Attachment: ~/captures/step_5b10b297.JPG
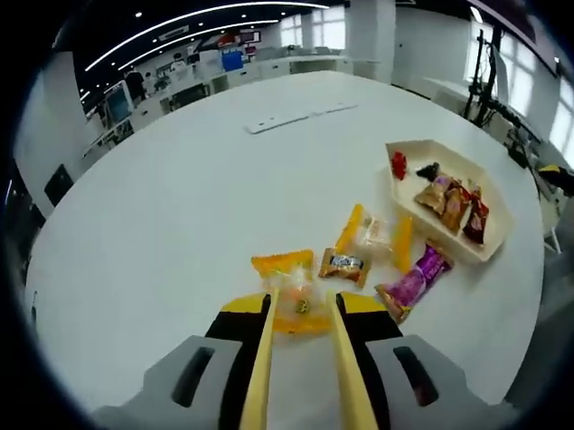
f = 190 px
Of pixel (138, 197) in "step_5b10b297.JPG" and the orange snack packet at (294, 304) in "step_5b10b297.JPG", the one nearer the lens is the orange snack packet at (294, 304) in "step_5b10b297.JPG".
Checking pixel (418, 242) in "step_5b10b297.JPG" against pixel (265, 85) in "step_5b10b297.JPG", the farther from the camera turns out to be pixel (265, 85) in "step_5b10b297.JPG".
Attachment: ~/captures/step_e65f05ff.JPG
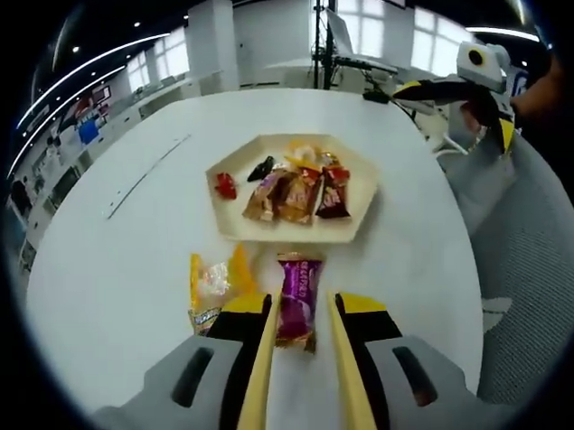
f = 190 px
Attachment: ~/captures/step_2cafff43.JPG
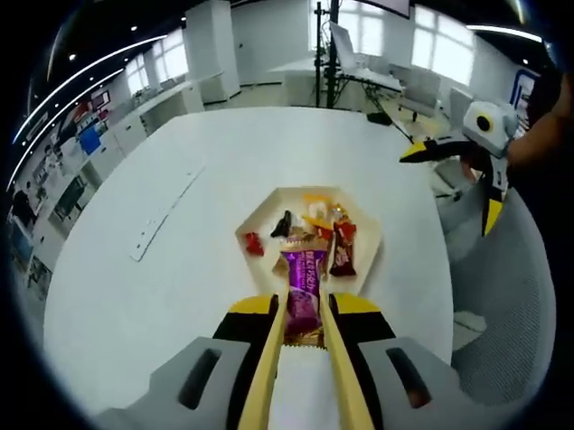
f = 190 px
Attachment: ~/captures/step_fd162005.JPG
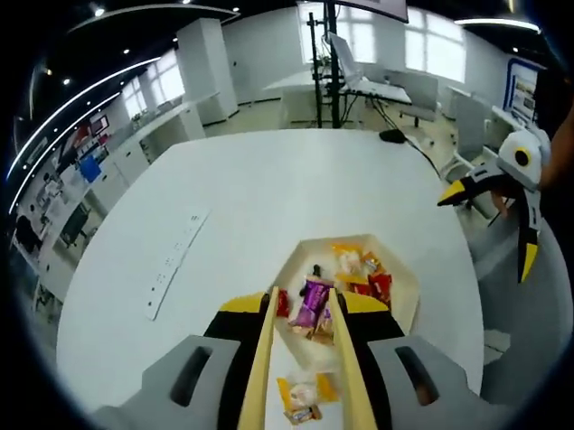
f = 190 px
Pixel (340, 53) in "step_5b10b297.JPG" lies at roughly 323.1 cm from the camera.
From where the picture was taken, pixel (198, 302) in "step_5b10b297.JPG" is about 15.1 cm away.
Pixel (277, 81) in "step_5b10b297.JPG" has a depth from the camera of 71.4 cm.
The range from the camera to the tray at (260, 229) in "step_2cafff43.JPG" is 31.8 cm.
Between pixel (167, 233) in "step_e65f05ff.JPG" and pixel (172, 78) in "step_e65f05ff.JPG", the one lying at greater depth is pixel (172, 78) in "step_e65f05ff.JPG".
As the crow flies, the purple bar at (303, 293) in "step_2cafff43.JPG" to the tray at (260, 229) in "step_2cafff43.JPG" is 20.3 cm.
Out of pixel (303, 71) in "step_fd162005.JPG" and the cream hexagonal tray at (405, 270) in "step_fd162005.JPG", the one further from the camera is pixel (303, 71) in "step_fd162005.JPG".
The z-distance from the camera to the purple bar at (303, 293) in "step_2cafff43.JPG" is 12.6 cm.
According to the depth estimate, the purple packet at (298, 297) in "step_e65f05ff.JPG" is 14.0 cm from the camera.
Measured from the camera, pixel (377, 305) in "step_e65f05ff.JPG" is 8.0 cm away.
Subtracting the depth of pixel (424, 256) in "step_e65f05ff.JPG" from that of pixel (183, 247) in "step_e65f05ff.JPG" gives 3.2 cm.
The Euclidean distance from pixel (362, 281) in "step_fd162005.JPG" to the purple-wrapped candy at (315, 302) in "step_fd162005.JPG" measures 7.5 cm.
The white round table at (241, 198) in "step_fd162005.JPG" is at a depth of 45.0 cm.
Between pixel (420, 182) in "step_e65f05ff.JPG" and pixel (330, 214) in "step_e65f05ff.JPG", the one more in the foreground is pixel (330, 214) in "step_e65f05ff.JPG".
